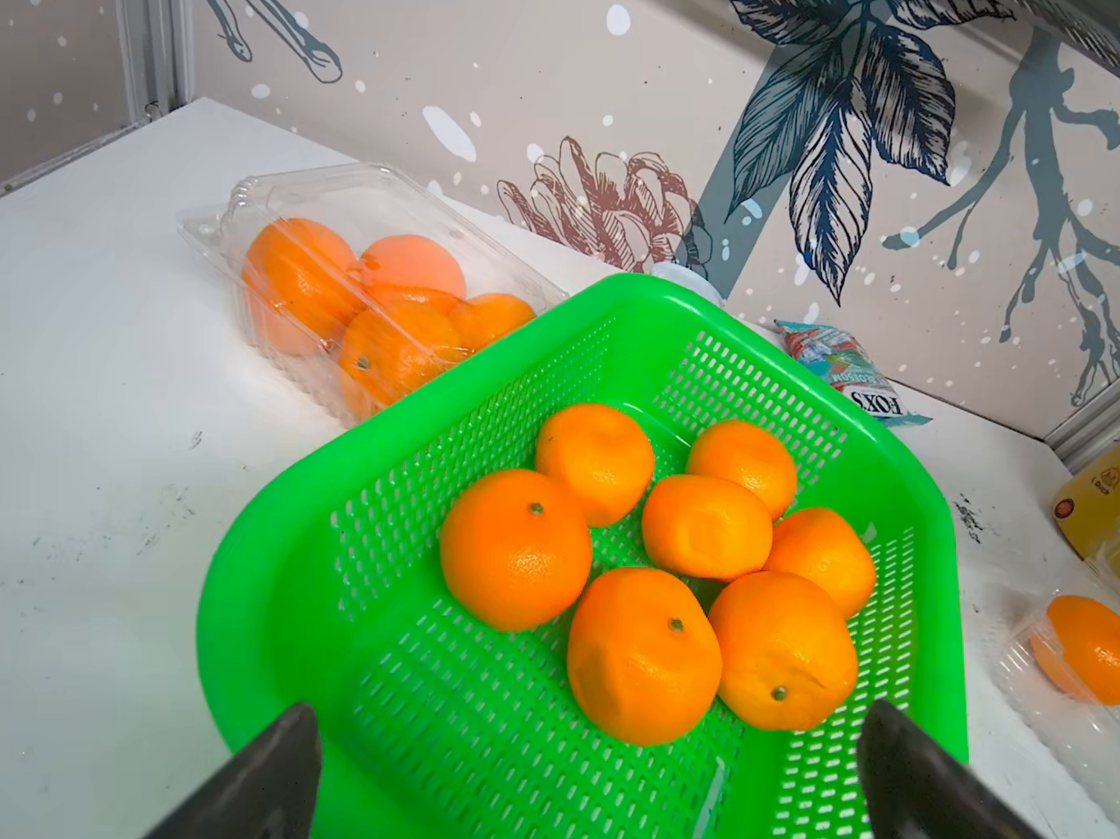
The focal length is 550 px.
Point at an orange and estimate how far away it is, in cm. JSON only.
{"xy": [640, 645], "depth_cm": 24.7}
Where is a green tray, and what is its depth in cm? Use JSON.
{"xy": [486, 805], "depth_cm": 23.4}
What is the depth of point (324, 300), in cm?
30.1
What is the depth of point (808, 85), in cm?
56.4
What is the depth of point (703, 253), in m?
0.670
